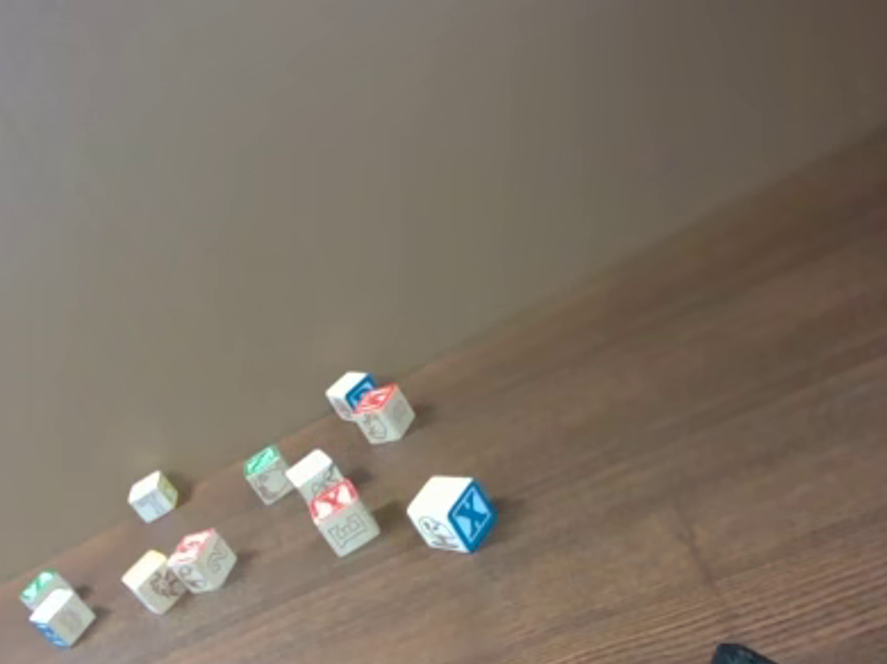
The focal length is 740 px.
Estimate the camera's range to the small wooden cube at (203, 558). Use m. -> 0.517 meters
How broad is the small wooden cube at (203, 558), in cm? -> 4.2 centimeters
